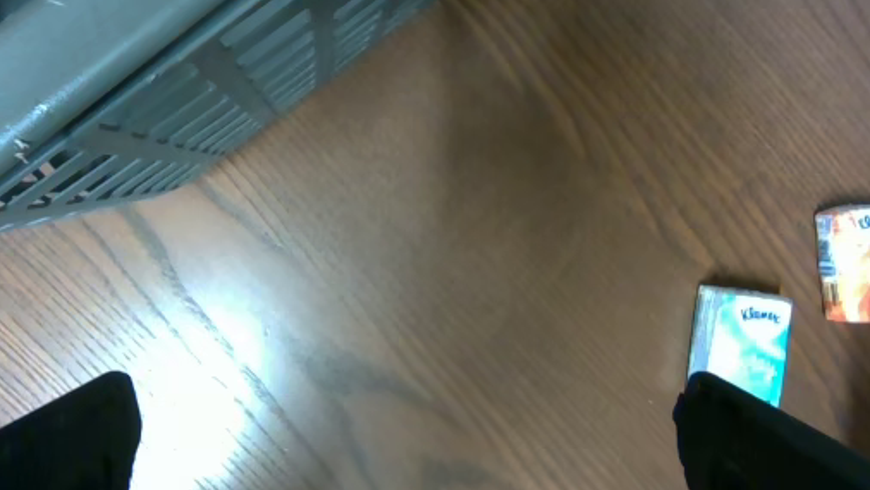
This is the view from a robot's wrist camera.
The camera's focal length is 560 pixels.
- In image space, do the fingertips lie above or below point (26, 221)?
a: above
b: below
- b
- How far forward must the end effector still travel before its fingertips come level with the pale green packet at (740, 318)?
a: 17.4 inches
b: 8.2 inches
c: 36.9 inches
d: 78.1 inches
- b
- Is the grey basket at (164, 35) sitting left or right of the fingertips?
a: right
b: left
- b
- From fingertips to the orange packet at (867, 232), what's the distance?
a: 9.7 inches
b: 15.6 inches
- b
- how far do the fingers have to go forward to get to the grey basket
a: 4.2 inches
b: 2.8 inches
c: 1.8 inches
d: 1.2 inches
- c
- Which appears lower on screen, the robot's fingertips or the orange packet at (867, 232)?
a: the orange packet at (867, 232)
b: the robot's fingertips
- b
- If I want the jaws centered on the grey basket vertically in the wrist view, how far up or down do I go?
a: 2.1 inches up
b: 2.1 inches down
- a
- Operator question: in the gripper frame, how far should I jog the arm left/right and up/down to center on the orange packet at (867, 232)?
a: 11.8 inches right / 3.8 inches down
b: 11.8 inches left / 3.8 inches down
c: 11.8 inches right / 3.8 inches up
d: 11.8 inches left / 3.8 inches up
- a
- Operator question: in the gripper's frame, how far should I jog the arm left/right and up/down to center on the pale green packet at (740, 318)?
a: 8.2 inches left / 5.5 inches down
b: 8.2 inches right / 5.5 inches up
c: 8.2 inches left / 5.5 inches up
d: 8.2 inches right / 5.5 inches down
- d
